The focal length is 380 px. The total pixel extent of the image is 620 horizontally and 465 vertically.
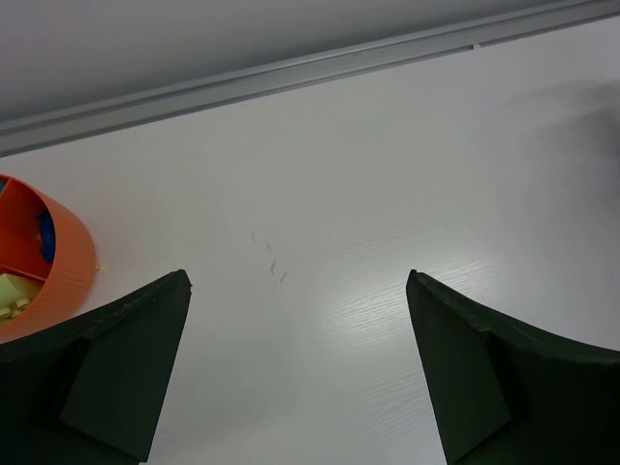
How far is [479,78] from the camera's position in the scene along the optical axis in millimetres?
514

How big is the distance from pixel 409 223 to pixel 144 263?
0.305m

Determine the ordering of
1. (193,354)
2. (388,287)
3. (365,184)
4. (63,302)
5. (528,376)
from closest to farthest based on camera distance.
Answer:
(528,376), (63,302), (193,354), (388,287), (365,184)

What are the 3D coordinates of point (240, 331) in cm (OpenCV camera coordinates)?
(-7.8, 10.6, 40.5)

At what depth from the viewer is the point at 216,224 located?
0.435 m

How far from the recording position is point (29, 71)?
408 millimetres

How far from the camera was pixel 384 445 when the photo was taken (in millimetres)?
386

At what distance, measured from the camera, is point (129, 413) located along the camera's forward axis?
0.334 ft

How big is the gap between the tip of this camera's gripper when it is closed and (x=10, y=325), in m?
0.280

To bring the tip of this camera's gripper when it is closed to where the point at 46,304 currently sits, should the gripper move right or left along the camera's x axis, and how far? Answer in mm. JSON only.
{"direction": "left", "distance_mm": 223}

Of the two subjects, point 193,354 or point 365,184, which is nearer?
point 193,354

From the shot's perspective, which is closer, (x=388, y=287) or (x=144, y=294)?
(x=144, y=294)

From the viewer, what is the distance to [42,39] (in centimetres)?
37.8

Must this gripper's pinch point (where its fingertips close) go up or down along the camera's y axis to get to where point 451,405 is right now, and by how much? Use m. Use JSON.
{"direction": "down", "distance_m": 0.028}

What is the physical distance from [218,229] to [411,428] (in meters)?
0.299

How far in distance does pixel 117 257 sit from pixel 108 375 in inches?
14.37

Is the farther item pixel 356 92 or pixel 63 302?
pixel 356 92

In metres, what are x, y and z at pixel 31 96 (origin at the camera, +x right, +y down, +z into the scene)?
(-0.330, -0.159, 0.439)

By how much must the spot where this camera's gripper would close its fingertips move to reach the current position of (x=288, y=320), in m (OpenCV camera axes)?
(-0.021, 0.076, 0.263)

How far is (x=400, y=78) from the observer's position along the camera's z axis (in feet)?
1.655

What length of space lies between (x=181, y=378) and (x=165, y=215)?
17.9cm

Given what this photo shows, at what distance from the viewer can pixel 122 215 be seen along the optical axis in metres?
0.430

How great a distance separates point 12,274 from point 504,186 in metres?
0.528

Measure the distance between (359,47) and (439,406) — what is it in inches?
19.88

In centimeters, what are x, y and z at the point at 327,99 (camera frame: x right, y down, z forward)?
(1.8, -17.2, 48.8)

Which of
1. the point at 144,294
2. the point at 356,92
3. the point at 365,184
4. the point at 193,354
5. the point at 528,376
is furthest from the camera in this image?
the point at 356,92

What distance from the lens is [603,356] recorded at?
0.062 m
